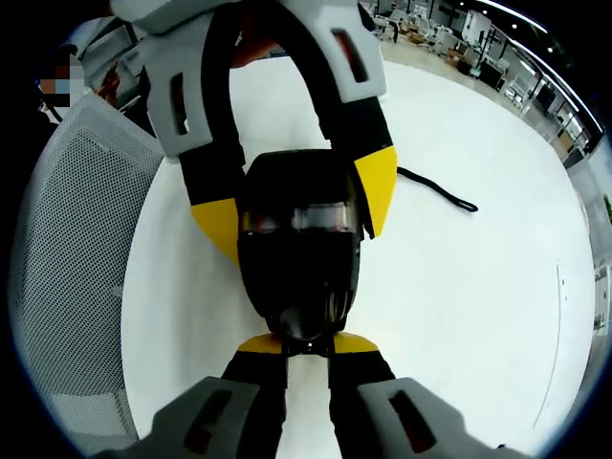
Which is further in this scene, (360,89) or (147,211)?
(147,211)

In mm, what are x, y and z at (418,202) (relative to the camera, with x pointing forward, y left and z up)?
(157, -95, 30)

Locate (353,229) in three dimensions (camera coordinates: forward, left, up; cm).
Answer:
(6.4, -1.4, 0.2)

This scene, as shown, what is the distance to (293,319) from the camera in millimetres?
71

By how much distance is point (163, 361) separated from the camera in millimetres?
112

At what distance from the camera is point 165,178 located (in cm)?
17.9

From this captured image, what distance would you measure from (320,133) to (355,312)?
170 mm

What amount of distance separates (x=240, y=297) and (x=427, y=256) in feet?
0.477

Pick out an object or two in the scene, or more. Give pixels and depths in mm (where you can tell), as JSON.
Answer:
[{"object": "mesh chair", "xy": [77, 240]}, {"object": "case", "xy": [297, 244], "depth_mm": 63}]

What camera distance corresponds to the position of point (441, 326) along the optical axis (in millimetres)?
120

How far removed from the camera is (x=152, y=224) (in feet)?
0.520

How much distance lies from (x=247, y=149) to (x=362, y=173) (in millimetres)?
148

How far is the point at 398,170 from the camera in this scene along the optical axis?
0.163 m

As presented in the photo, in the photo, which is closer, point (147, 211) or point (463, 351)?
point (463, 351)

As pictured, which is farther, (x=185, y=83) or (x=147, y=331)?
(x=147, y=331)

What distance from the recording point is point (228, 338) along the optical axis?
0.402ft

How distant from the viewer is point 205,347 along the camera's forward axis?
0.120 meters

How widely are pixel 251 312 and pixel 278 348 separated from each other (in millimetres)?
56
